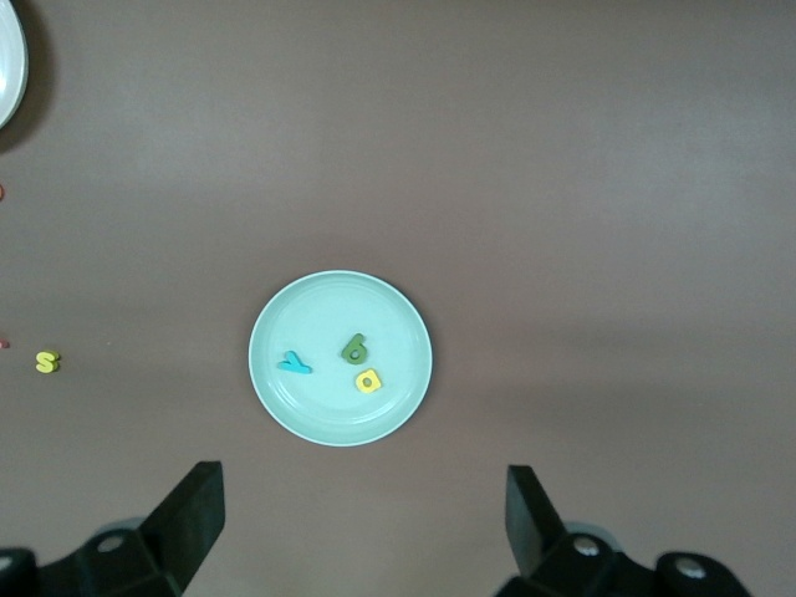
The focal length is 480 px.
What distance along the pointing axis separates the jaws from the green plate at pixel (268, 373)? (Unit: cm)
37.0 cm
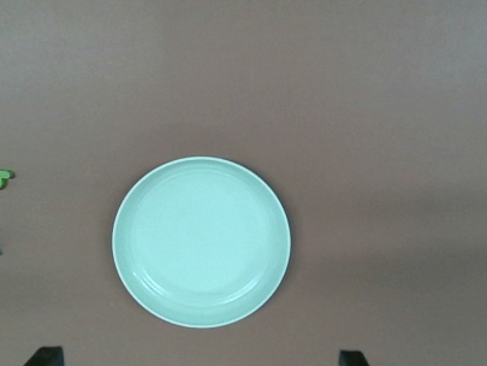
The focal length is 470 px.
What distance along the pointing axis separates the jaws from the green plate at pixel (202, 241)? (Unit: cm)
37.3 cm
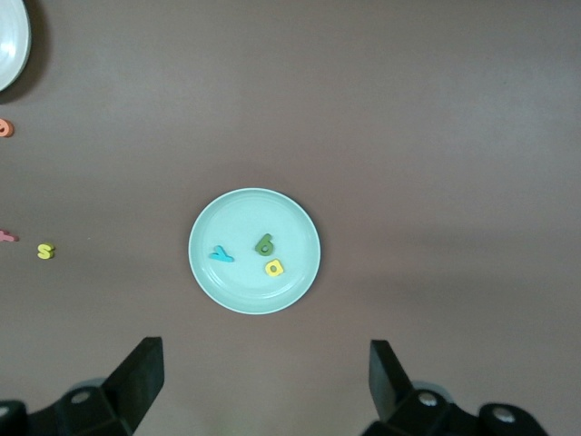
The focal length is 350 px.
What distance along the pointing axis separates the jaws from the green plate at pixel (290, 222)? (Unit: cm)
37.7 cm
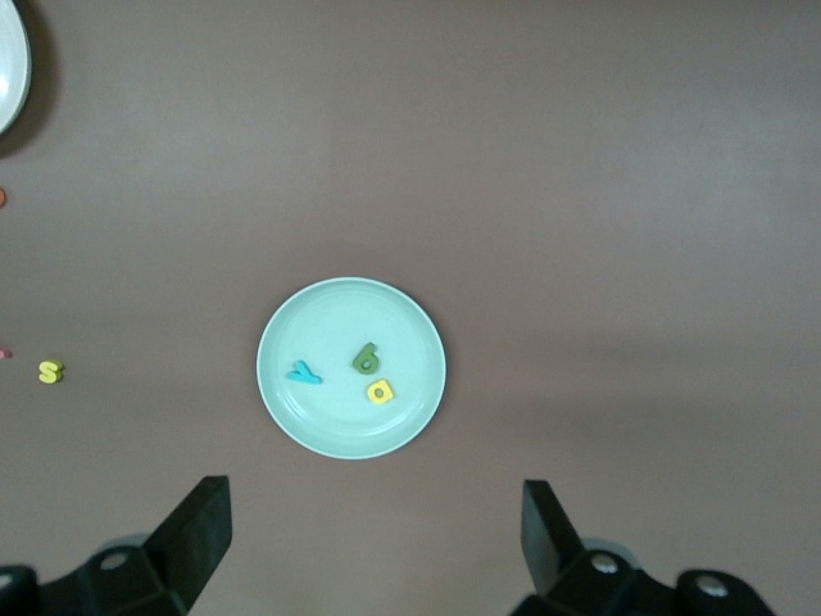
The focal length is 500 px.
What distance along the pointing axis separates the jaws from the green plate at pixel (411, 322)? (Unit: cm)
36.8 cm
